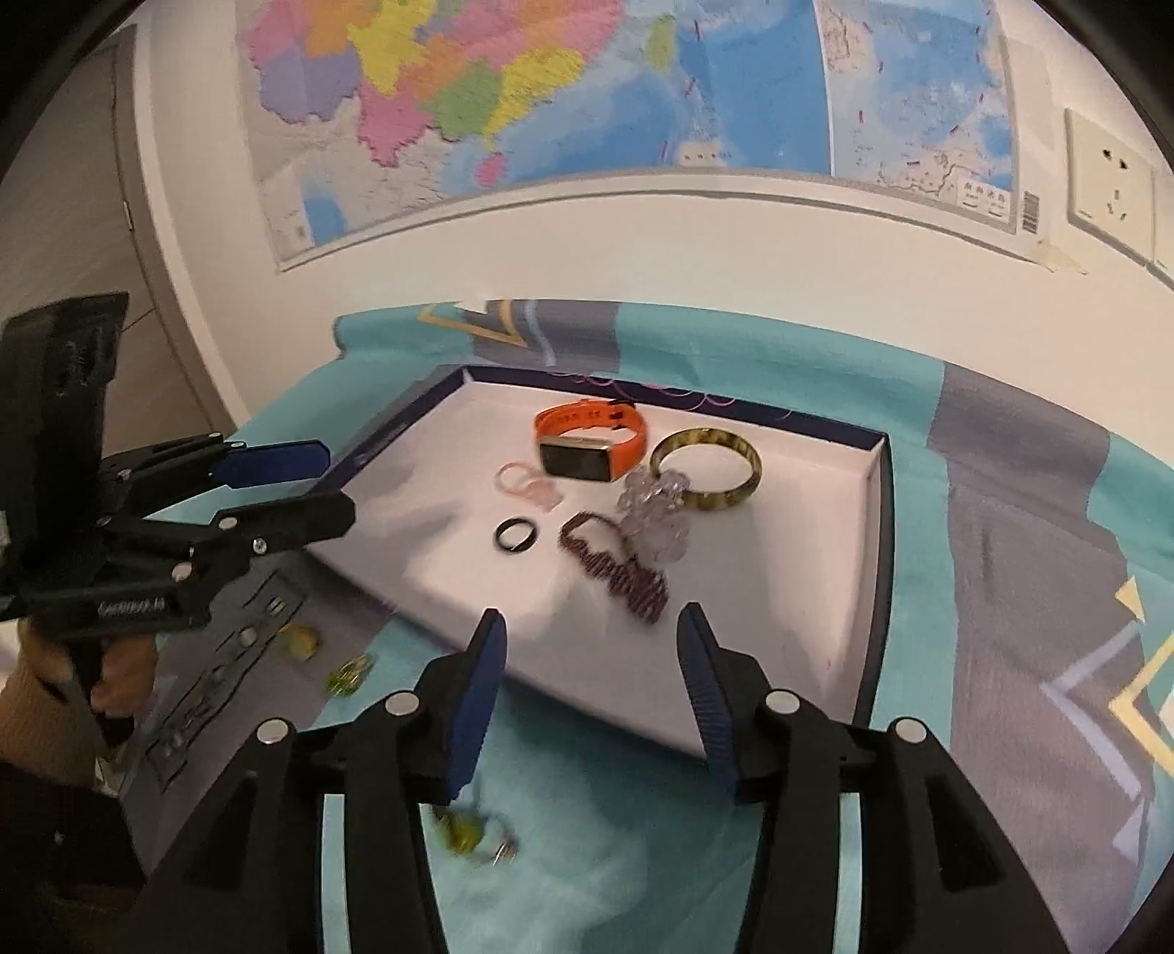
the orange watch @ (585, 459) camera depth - 0.24 meters
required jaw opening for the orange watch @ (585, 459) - 0.06 meters
